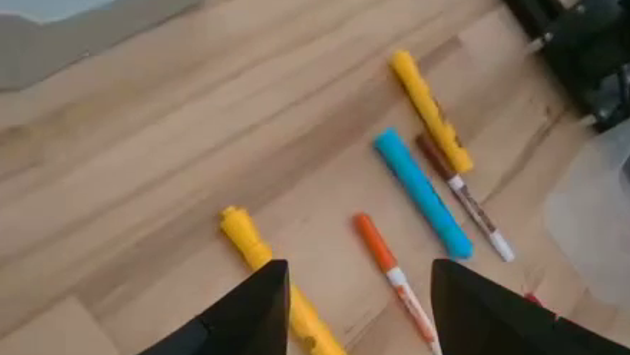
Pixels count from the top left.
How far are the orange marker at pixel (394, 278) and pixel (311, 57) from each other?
~186 mm.
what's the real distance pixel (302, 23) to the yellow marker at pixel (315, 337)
~249 mm.
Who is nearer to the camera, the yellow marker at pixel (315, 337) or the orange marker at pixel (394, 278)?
The yellow marker.
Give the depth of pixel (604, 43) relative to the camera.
~500 mm.
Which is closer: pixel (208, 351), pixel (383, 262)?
Pixel (208, 351).
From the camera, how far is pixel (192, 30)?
~337 mm.
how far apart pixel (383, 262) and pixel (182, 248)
~142 mm.
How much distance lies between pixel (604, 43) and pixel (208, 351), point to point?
~572 mm.
